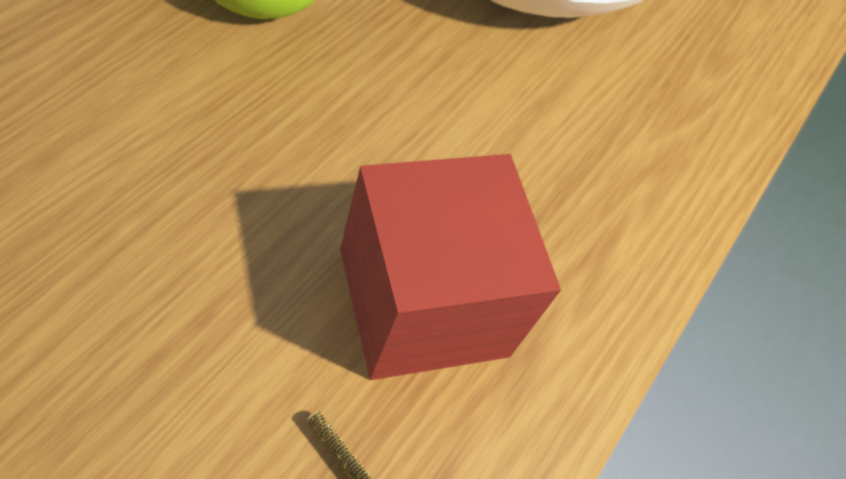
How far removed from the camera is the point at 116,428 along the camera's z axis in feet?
0.819

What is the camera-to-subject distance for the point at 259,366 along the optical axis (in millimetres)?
270

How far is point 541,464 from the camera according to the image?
0.895 feet

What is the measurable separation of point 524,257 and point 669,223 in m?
0.117

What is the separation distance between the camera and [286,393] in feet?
0.876

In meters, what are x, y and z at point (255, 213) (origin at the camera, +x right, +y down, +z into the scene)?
(-0.063, -0.010, 0.301)

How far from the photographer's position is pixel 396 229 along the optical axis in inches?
9.71

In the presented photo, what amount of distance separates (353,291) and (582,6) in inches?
6.46

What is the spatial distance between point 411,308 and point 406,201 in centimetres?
3.8

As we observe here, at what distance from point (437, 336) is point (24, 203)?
155 millimetres

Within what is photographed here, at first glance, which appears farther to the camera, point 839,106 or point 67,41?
point 839,106

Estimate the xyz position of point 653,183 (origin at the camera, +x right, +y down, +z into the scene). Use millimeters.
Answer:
(101, -25, 352)

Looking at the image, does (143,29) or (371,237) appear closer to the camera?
(371,237)

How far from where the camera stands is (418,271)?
0.240 meters

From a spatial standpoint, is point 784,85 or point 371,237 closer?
point 371,237

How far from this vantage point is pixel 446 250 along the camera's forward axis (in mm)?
246

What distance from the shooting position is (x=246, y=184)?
30.7cm
